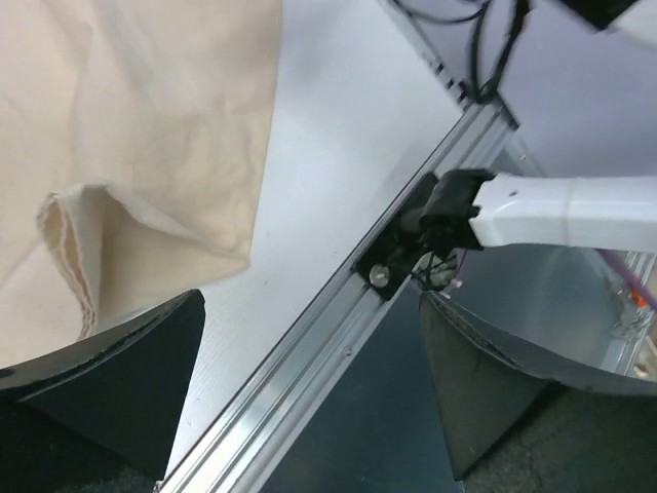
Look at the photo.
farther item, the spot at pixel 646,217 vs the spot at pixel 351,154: spot at pixel 351,154
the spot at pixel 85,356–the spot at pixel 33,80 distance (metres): 0.420
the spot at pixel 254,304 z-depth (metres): 0.453
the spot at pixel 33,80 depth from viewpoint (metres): 0.383
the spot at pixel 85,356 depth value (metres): 0.084
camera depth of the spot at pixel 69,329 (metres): 0.373
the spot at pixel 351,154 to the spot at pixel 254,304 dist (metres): 0.234
